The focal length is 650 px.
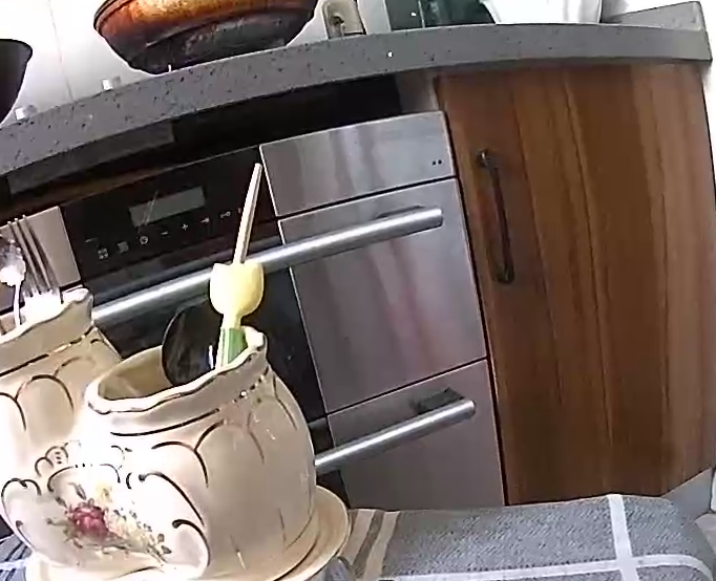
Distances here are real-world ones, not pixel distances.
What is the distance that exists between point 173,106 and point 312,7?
396mm

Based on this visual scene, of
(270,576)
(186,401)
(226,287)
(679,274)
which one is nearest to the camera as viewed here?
(186,401)

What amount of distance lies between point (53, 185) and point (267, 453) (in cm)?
51.8

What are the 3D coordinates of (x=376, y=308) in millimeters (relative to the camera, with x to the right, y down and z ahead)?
(19, 19, 669)

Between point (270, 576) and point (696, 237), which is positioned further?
point (696, 237)

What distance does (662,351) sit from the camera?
849 mm

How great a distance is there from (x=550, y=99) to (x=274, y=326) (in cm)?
41.1

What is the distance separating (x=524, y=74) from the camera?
2.290ft

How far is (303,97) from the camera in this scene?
0.676 meters

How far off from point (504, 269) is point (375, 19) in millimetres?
716

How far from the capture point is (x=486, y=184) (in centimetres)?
69.3

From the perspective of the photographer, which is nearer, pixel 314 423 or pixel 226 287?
pixel 226 287

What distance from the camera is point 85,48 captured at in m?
1.022

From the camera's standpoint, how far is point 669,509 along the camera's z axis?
0.275 meters

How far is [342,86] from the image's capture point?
0.701m

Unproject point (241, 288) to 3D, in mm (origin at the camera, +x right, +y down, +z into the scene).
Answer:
(-51, -2, 286)

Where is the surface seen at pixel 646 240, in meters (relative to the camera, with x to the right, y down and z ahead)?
(0.379, -0.082, 0.804)

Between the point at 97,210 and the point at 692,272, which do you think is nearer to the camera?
the point at 97,210

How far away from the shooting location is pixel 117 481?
0.242m

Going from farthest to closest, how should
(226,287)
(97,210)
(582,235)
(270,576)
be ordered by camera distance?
(582,235), (97,210), (226,287), (270,576)

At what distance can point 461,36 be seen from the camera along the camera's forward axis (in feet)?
2.081

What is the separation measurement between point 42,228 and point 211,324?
336 millimetres

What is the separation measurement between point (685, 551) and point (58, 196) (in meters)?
0.591
